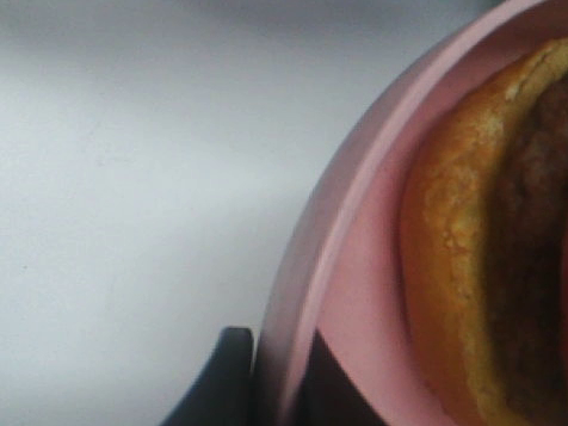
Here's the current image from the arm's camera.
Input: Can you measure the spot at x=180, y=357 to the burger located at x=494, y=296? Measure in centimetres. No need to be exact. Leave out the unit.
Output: 16
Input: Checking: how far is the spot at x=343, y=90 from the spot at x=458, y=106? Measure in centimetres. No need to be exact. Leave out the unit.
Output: 18
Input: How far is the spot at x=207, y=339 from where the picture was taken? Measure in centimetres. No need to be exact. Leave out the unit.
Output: 26
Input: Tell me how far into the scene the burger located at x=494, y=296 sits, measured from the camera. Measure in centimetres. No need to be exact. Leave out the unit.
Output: 12
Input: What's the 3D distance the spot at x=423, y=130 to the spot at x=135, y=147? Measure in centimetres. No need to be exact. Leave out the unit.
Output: 15
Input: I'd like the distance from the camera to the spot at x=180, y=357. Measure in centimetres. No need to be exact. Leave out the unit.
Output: 25
